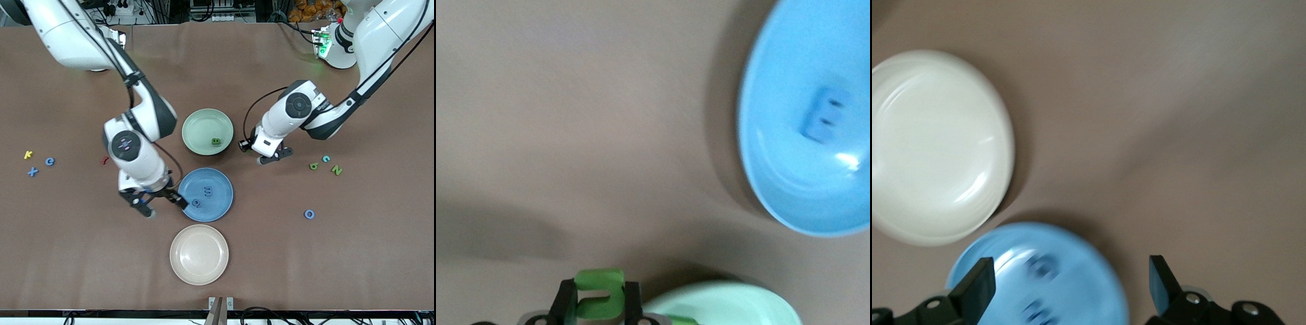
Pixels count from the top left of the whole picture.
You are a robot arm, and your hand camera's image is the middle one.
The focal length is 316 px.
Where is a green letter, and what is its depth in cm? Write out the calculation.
Pixel: (599, 280)
Edges: (599, 269), (599, 319)
Apparent size = 319 - 269 = 50 px
Physical size: about 2.6 cm
Distance = focal length * physical size / apparent size = 316 * 2.6 / 50 = 16.4 cm
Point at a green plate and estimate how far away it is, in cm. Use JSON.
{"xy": [739, 324], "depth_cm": 27.2}
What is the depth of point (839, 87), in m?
0.23
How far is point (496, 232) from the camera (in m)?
0.20
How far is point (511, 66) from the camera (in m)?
0.17
